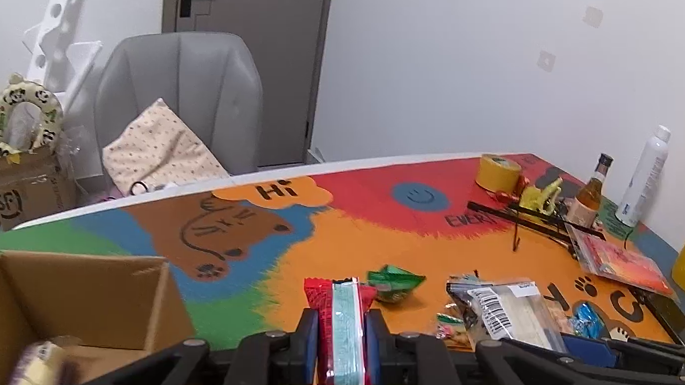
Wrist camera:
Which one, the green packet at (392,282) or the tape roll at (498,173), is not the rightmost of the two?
the green packet
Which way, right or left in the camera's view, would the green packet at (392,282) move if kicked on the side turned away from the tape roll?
right
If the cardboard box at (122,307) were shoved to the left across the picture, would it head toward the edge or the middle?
the edge
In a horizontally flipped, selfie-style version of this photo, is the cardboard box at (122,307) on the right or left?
right
